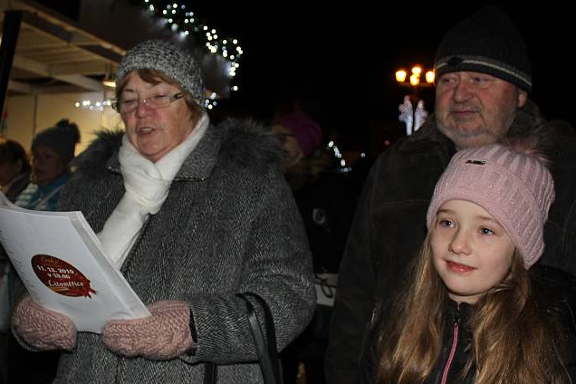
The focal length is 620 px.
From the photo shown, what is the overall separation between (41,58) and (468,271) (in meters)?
7.45

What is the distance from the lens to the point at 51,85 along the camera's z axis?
8.96 m

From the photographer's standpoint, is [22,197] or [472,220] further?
[22,197]

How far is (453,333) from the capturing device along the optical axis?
1820mm

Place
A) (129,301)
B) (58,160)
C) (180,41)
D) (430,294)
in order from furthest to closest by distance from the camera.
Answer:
(180,41), (58,160), (430,294), (129,301)

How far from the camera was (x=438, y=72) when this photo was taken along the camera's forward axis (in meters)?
2.42

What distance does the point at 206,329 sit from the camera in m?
1.74

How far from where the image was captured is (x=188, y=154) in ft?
7.01

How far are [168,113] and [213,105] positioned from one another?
14580mm

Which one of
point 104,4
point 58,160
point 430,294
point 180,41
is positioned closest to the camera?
point 430,294

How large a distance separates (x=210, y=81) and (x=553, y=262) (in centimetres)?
811

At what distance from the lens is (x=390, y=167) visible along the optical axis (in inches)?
96.8

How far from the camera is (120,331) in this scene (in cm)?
169

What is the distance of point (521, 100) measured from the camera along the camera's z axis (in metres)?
2.40

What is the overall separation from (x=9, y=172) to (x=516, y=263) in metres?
4.31

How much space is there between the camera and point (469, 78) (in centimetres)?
233

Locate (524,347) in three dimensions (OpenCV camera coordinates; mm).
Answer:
(649, 426, 1709)

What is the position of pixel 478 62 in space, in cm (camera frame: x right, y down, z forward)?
(70, -47, 231)

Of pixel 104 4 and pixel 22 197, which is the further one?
pixel 104 4

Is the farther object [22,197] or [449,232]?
[22,197]

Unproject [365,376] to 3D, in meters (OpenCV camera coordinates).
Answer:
(0.24, 0.58, 1.94)

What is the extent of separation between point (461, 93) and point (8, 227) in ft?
5.27

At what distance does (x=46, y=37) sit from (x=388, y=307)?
614 cm
